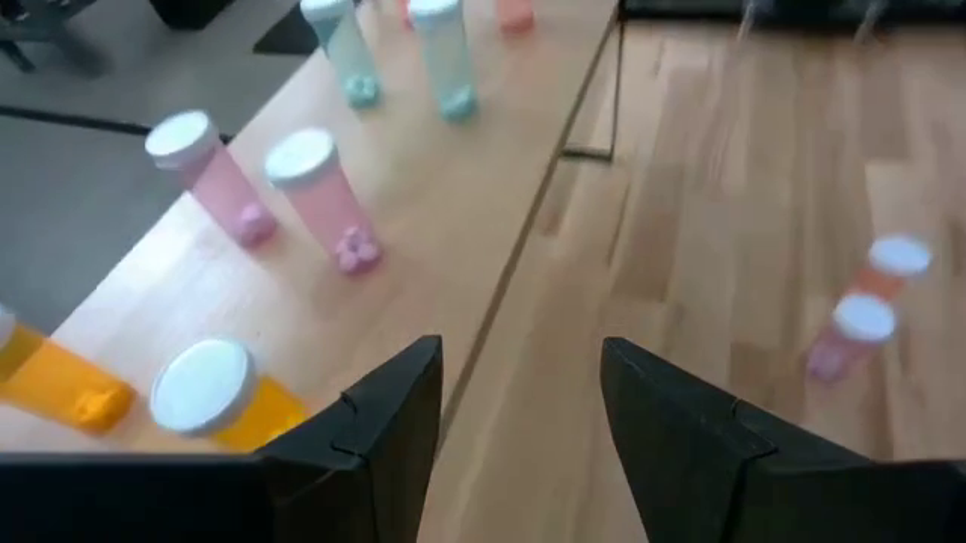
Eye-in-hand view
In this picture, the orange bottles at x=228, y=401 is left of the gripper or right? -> left
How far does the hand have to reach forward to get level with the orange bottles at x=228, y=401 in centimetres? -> ~0.6 cm
